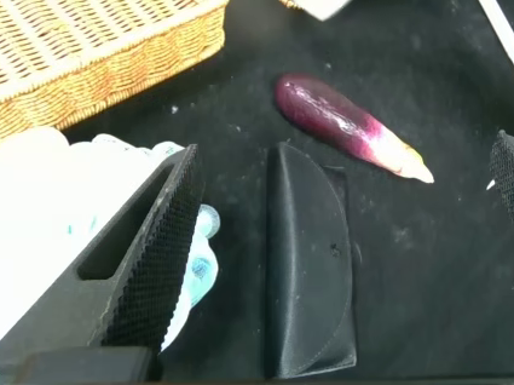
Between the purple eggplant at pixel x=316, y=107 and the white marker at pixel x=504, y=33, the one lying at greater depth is the white marker.
